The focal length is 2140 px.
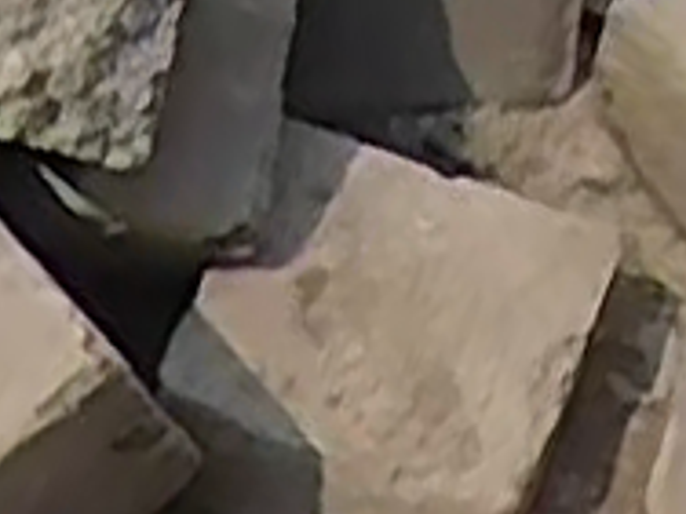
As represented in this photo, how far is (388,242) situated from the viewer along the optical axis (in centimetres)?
61.3

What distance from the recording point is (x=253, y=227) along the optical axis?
1.921ft

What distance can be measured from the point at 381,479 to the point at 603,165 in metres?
0.169

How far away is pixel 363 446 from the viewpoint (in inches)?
22.52

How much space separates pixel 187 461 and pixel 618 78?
22.4 centimetres

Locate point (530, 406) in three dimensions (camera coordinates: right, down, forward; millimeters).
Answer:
(51, 41, 582)

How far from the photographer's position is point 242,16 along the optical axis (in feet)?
1.940

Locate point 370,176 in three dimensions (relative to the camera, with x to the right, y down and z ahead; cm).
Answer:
(0.8, -2.4, 62.7)

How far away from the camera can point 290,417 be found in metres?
0.578

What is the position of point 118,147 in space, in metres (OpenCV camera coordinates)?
(-0.055, -0.027, 0.526)

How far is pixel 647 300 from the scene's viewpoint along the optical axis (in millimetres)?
682

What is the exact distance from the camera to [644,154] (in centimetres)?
70.3

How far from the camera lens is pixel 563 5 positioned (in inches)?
26.47

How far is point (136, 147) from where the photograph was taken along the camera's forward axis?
0.527 m
